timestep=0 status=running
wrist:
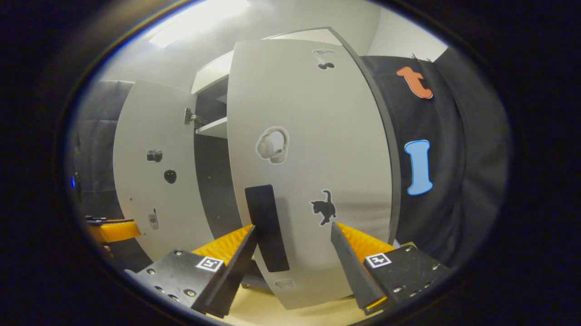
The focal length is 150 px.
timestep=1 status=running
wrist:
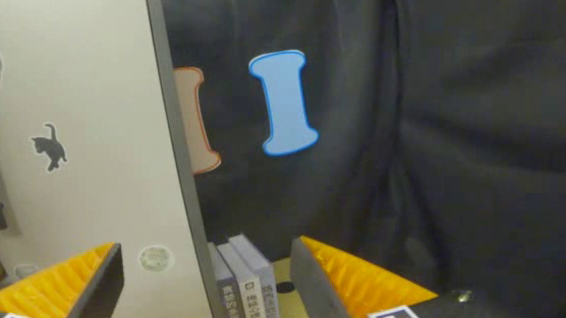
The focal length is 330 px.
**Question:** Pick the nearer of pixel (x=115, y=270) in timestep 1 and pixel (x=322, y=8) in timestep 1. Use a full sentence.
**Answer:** In the depth comparison of pixel (x=115, y=270) in timestep 1 and pixel (x=322, y=8) in timestep 1, the closer one is pixel (x=115, y=270) in timestep 1.

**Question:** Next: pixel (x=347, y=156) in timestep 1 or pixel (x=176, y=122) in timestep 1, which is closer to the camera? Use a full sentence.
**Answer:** Weighing pixel (x=347, y=156) in timestep 1 against pixel (x=176, y=122) in timestep 1 for camera distance, the nearer is pixel (x=176, y=122) in timestep 1.

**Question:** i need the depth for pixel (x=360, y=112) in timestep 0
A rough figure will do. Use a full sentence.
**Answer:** The depth at pixel (x=360, y=112) in timestep 0 is 8 in.

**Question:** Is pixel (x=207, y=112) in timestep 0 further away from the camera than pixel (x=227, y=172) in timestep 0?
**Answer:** no

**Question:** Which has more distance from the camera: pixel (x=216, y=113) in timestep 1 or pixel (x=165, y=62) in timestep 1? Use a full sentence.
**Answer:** Given pixel (x=165, y=62) in timestep 1 and pixel (x=216, y=113) in timestep 1, the farther one from the lens is pixel (x=216, y=113) in timestep 1.

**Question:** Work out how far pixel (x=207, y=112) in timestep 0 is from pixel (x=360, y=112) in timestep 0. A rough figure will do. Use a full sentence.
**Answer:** The straight-line distance between pixel (x=207, y=112) in timestep 0 and pixel (x=360, y=112) in timestep 0 is 20 in.

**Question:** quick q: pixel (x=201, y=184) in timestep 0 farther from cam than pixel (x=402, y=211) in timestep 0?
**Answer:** no

